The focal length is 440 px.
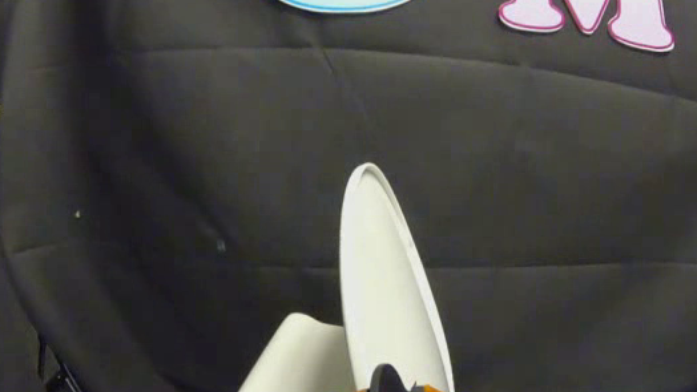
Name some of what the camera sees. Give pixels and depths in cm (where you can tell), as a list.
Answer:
- white toilet lid [387, 285]
- black cloth wall [201, 165]: 69.7 cm

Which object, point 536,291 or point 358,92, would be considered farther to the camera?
point 536,291

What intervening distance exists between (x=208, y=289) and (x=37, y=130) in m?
0.488

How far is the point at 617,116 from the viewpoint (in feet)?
2.204

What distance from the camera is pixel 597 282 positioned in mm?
737

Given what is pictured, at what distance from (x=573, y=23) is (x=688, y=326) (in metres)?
0.822

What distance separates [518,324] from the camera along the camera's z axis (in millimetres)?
759

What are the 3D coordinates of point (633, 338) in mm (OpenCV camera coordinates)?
(622, 356, 762)

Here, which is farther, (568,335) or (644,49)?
(568,335)

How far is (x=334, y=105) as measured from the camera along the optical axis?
683 mm

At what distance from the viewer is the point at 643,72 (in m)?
0.649

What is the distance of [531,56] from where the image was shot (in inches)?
26.04

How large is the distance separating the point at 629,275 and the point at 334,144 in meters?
0.647

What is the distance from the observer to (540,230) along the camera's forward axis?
0.721 metres

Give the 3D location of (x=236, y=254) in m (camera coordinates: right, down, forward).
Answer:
(-0.197, 0.114, 0.735)

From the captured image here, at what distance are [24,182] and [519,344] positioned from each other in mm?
1051

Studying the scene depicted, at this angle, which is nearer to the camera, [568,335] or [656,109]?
[656,109]

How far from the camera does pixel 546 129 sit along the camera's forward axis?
0.686 metres
